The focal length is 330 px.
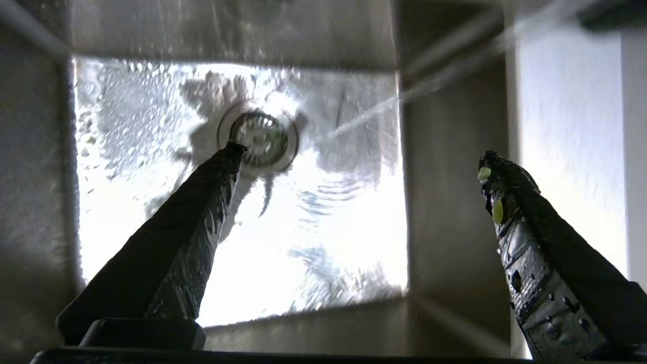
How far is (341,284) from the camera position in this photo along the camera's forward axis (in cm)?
51.1

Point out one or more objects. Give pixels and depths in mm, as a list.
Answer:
- drain (263, 139): 479 mm

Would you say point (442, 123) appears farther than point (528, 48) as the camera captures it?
Yes

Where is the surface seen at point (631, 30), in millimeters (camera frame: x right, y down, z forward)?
(345, -178, 368)

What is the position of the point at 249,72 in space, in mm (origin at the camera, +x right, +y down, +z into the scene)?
(-105, -163, 462)

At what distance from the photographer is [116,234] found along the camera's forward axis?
1.386 feet

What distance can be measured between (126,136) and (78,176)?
0.243 ft

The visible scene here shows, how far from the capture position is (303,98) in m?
0.49

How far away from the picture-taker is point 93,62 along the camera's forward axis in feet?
1.31

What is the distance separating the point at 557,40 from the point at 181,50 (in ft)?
1.47

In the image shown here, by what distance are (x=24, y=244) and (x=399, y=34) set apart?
18.82 inches

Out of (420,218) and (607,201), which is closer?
(607,201)

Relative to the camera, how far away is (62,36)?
35.3cm

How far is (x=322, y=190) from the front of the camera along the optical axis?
507mm

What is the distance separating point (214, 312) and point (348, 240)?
22.0 cm

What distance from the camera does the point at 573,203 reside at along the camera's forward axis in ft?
1.23

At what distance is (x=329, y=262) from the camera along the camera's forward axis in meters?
0.51

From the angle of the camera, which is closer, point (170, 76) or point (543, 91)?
point (543, 91)
